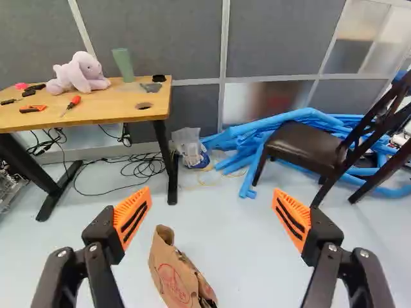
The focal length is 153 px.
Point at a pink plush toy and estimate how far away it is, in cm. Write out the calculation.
Location: (80, 73)
Endpoints: (76, 52), (78, 90)
Span in pixels = √((78 − 76)² + (90 − 52)²) = 38 px
Physical span ≈ 18.4 cm
Distance = focal length × physical span / span in pixels = 153 × 18.4 / 38 = 74.1 cm
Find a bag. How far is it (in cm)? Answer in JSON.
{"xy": [172, 278], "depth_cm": 62.8}
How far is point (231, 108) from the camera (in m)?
1.35
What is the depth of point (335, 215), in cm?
107.2
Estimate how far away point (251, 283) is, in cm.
79.2
